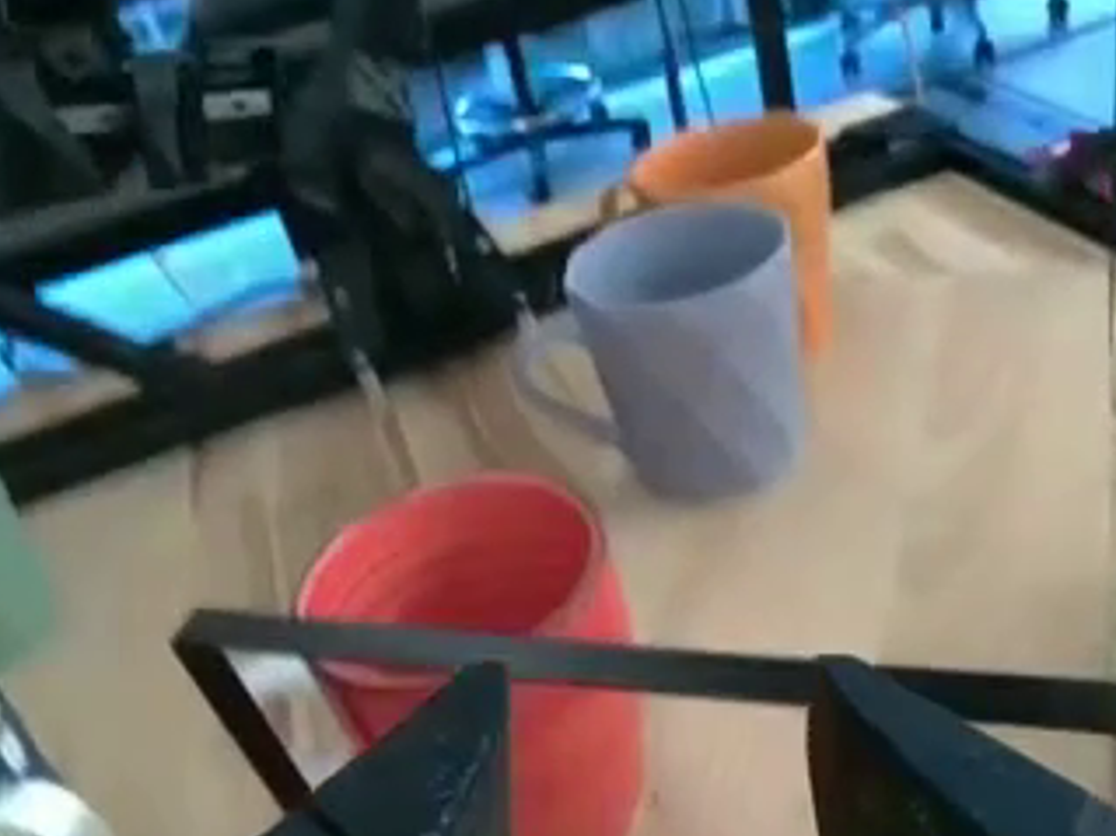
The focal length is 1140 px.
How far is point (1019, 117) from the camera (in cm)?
279.7
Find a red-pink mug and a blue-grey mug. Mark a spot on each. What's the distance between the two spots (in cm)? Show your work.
Red-pink mug: at (481, 557), depth ≈ 33.1 cm
Blue-grey mug: at (722, 442), depth ≈ 44.5 cm
Gap across the image ≈ 9.5 cm
Depth gap = 44.5 − 33.1 = 11.4 cm
Total distance = √(gap across the image² + depth gap²) = √(9.5² + 11.4²) = 14.8 cm
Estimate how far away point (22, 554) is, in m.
0.58
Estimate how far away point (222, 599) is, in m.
0.58
